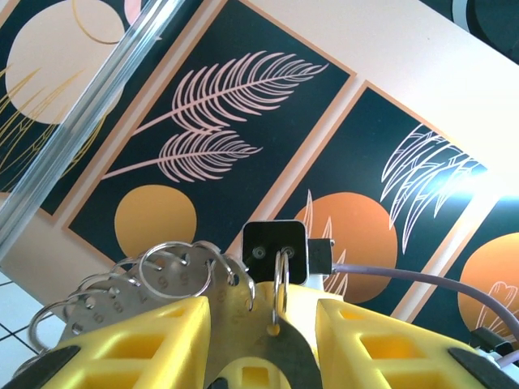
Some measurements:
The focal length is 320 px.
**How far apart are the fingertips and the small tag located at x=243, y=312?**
2.8 centimeters

